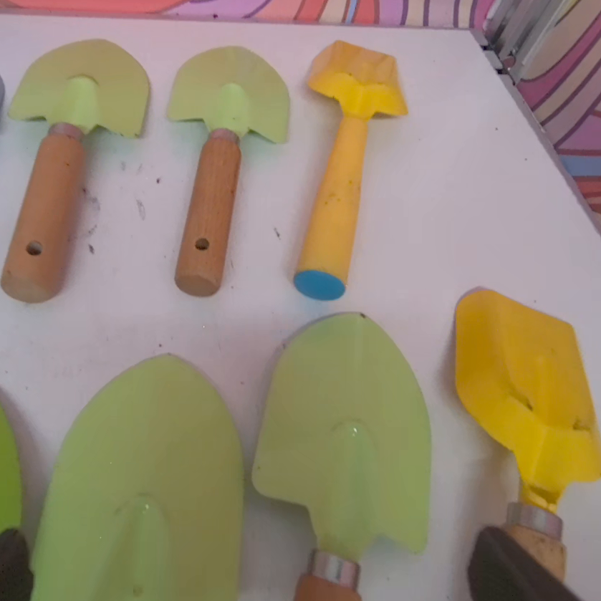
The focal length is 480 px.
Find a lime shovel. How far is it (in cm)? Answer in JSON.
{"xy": [139, 536], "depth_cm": 17.0}
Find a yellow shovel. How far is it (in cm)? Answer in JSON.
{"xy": [354, 76], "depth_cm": 29.3}
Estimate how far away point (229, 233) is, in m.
0.238
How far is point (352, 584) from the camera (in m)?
0.162
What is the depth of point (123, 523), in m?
0.172
